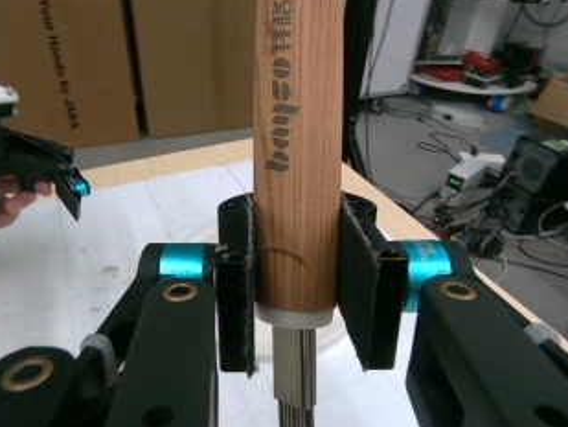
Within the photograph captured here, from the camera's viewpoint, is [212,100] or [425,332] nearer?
[425,332]

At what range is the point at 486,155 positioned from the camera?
2113mm

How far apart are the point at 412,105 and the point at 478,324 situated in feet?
9.252

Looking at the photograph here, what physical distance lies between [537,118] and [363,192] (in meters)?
2.271

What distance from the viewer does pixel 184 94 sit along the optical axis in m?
2.044

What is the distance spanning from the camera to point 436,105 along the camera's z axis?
105.43 inches

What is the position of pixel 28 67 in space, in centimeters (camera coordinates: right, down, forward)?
(-113.1, -64.8, 167.1)

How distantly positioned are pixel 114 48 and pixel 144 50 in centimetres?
13.3

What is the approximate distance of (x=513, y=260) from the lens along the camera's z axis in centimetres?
152.2

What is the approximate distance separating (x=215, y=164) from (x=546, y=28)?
3098mm

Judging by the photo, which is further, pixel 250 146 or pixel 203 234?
pixel 250 146

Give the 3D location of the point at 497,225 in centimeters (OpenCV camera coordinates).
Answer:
(83.5, 4.7, 164.0)

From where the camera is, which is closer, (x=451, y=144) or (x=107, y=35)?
(x=107, y=35)

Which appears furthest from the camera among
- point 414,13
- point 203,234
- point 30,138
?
point 414,13

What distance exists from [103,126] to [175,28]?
601 mm

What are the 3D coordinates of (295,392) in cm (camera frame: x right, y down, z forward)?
(0.2, 4.3, 9.6)

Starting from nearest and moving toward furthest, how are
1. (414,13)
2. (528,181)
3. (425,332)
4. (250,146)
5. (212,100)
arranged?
(425,332)
(250,146)
(528,181)
(212,100)
(414,13)

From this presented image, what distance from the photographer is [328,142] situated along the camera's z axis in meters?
0.095

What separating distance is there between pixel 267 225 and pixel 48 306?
15.31 inches

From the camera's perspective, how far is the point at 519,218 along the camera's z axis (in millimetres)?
1582

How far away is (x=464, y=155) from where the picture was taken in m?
2.083

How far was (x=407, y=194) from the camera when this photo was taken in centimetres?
185.3

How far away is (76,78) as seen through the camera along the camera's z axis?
178.7cm
